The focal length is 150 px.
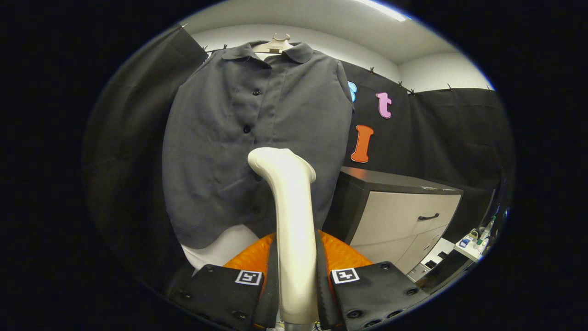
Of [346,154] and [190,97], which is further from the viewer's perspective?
[346,154]

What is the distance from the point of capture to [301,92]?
29.6cm

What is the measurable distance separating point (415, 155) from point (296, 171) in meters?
1.487

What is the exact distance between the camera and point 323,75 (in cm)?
30.9

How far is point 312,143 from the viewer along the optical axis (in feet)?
0.976

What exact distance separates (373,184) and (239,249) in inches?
12.52

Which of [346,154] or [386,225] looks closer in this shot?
[386,225]

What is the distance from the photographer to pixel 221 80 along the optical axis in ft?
0.842

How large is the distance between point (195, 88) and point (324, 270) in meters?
0.422

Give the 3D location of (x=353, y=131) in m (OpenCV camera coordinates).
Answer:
(0.413, -0.336, 1.022)

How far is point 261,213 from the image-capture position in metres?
0.283

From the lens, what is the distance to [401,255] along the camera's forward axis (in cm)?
36.2

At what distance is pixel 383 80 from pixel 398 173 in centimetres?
103.8

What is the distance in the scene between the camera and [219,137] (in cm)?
26.6

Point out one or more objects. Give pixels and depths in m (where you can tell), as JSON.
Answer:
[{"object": "white garment steamer", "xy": [291, 221], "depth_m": 0.119}, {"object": "dark handle", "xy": [428, 216]}, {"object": "white form", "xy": [220, 248], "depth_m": 0.260}, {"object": "small white tabletop", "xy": [468, 251]}, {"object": "pale hanger", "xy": [275, 44]}, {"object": "strip light", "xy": [381, 9]}]

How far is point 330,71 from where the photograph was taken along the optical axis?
316mm

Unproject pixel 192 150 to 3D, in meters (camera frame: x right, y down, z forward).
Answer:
(-0.213, -0.050, 0.249)
